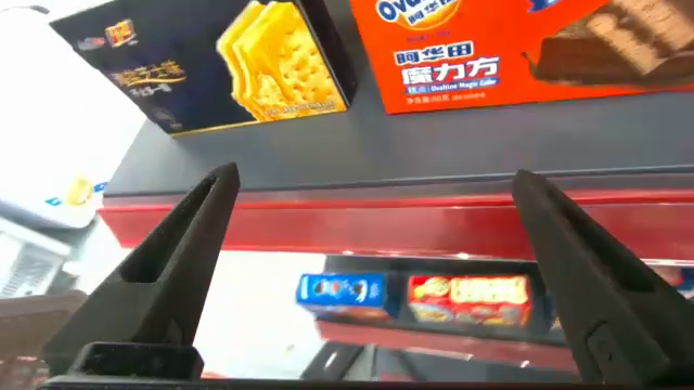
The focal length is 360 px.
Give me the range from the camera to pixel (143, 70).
Somewhere near 22.2 cm.
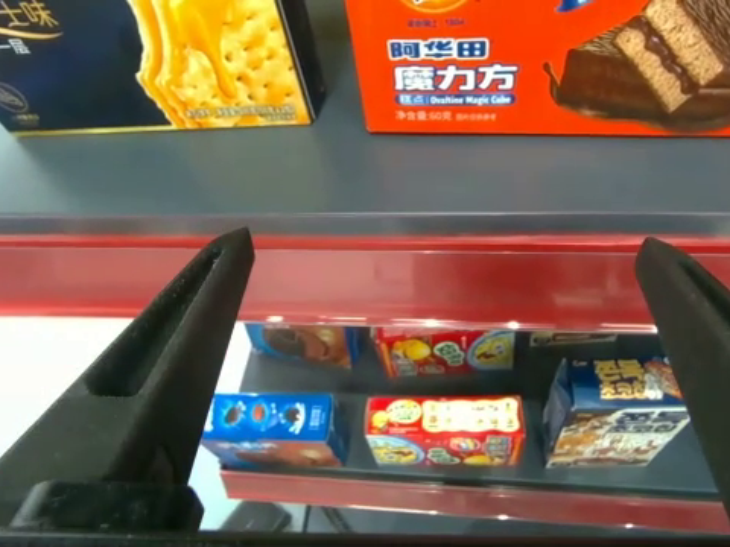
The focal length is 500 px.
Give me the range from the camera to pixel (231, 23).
Somewhere near 19.8 cm.
